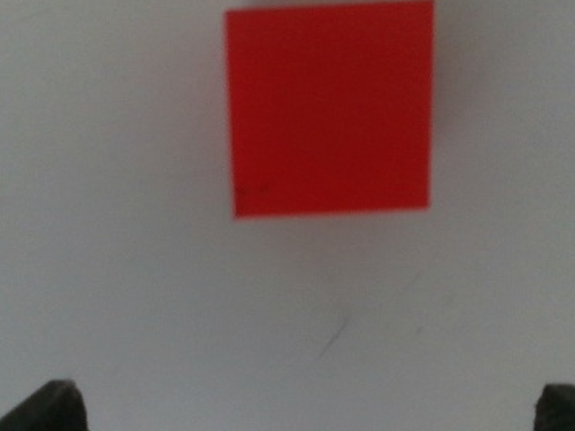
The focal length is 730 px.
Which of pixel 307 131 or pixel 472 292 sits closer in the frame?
pixel 307 131

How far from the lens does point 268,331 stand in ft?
0.77

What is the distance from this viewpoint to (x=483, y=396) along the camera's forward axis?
241mm

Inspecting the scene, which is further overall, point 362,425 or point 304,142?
point 362,425

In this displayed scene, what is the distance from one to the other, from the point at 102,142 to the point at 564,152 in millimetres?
141

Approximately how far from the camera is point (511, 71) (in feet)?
0.73

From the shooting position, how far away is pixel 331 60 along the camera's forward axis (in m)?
0.17

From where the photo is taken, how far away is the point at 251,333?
0.773 ft

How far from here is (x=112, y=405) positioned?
0.784 feet

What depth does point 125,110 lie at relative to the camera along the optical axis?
0.22m

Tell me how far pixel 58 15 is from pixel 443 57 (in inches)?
4.50

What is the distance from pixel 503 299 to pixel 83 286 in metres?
0.13

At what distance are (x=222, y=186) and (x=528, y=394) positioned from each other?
121 mm

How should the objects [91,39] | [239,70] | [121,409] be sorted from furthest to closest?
[121,409]
[91,39]
[239,70]

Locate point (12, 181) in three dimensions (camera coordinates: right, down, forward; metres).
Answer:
(-0.085, -0.011, 0.224)

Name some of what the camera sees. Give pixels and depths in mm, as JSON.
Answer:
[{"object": "red cube", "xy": [330, 105], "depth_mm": 174}]

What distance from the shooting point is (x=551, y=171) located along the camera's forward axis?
0.23 meters

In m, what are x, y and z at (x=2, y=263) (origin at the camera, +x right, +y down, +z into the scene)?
(-0.091, 0.015, 0.229)
